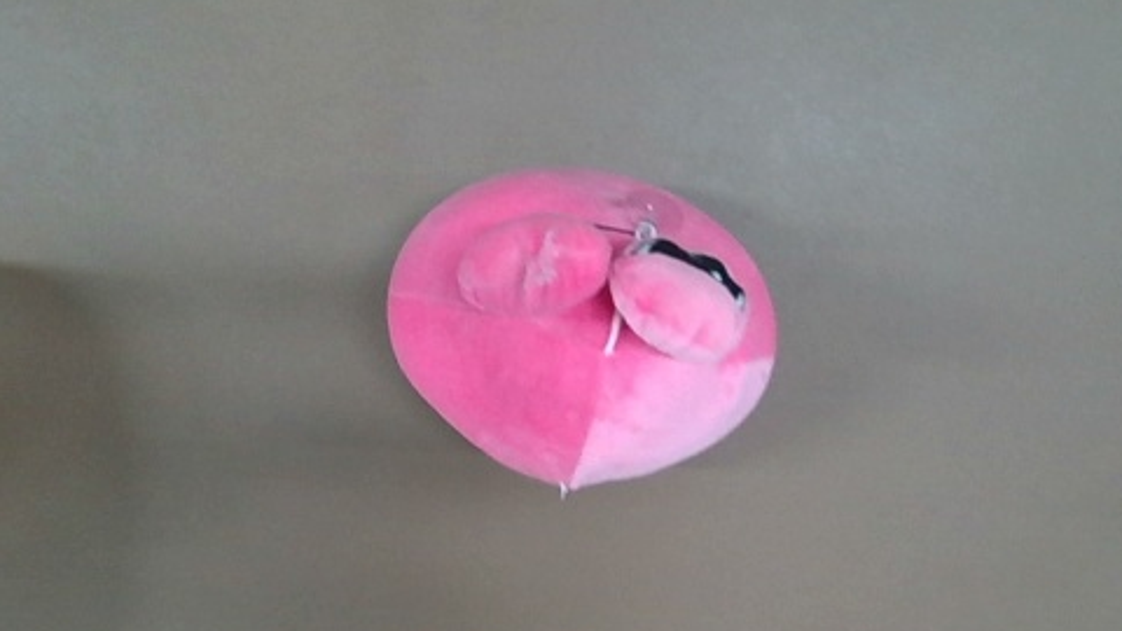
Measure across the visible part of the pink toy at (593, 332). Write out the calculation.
Actual size ~ 16.7 cm
Edge pixels: (455, 194), (707, 447)
Size in the image = sqrt((707 - 455)**2 + (447 - 194)**2) = 357 px
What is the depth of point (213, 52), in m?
0.490
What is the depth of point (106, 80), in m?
0.495
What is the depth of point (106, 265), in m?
0.519
